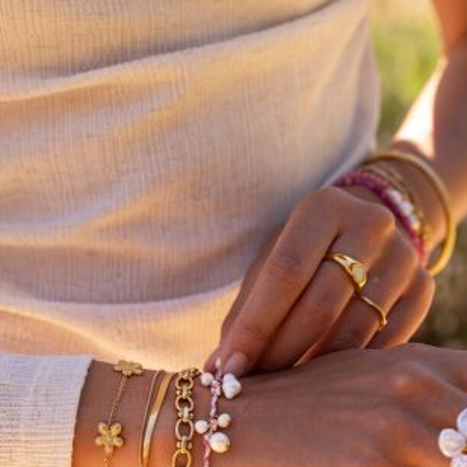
Q: how far away is the pink beaded bracelet at column 393, row 206 from the camera in this shot
A: 85.2 centimeters
Q: Less than 200 centimeters from the camera: is that where the thick gold chain link is?
A: Yes
Q: Please tell me the depth of point column 194, row 266 as seen from the camera.
A: 82.0 centimeters
Q: How far off is point column 428, row 173 from whoever took this picture?
A: 89.0 centimeters
Q: Could you estimate how far point column 277, row 386 is from the camera?
A: 70.8 centimeters
Q: Depth estimate for point column 292, row 390, please.
A: 70.3 centimeters
Q: How distant is point column 428, row 173 from the thick gold chain link at column 185, row 442?
A: 25.3 centimeters
